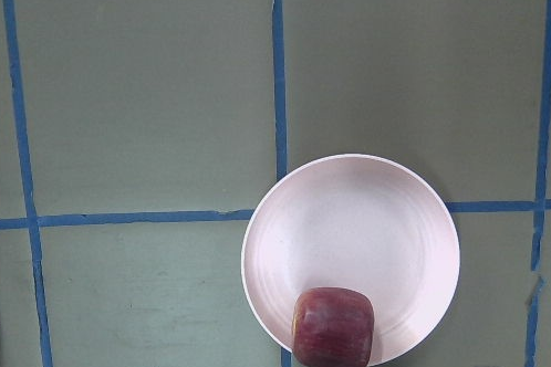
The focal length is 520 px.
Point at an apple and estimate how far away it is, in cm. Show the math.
Position in the image: (333, 329)
Opposite edges: (292, 330), (372, 330)
Size in the image = 372 − 292 = 80 px
Physical size ≈ 6.7 cm
Depth = focal length × physical size / size in the image = 520 × 6.7 / 80 = 43.5 cm
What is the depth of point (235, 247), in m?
0.491
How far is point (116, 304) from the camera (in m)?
0.503
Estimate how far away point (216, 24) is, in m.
0.451
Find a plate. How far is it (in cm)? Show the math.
Position in the image: (355, 232)
Opposite edges: (244, 238), (458, 276)
Size in the image = √((458 − 244)² + (276 − 238)²) = 217 px
Physical size ≈ 19.5 cm
Depth = focal length × physical size / size in the image = 520 × 19.5 / 217 = 46.7 cm
